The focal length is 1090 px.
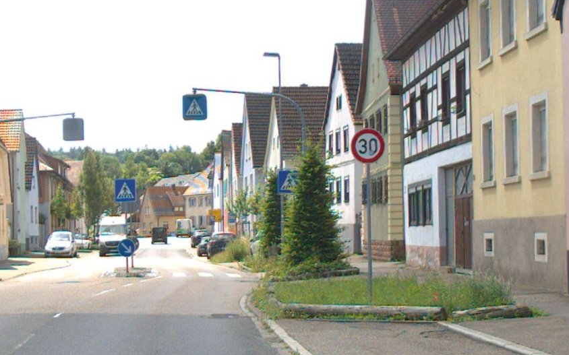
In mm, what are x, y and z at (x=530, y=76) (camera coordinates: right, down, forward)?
(5217, -2046, 24008)

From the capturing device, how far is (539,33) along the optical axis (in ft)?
76.7

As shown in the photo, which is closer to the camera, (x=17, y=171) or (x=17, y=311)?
(x=17, y=311)

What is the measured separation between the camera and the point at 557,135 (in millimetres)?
22361

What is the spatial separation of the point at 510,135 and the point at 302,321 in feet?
31.3

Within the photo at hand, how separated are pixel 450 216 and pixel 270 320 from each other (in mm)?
15597

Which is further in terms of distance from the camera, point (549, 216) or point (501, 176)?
point (501, 176)

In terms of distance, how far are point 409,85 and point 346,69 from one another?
1887 cm

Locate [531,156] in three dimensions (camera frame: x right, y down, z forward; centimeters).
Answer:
(526, -42, 2408)

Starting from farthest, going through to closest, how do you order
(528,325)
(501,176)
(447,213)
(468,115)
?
(447,213)
(468,115)
(501,176)
(528,325)

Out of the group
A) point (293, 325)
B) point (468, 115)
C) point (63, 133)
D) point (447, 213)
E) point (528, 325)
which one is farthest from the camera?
point (63, 133)

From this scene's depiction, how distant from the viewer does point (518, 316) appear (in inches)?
660

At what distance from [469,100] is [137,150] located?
12.4 meters

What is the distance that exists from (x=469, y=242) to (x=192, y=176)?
10.8 metres

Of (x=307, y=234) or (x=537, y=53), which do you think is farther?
(x=307, y=234)

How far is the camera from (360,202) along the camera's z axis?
54.2m

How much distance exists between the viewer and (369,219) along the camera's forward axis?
159ft

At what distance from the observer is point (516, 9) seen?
2499 centimetres

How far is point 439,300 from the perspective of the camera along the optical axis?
58.1 feet

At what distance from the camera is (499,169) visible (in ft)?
87.4

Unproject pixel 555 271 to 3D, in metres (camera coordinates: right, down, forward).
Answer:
(5.44, 1.82, 22.66)

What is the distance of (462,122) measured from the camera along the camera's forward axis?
3035 cm

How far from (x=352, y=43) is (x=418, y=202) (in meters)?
22.1
